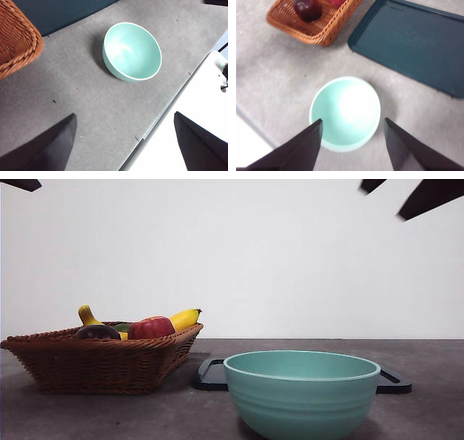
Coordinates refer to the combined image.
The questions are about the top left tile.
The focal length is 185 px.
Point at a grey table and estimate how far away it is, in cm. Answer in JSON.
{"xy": [73, 97], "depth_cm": 31.9}
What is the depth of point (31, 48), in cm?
25.8
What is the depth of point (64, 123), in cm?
10.5
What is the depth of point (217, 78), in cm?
49.8
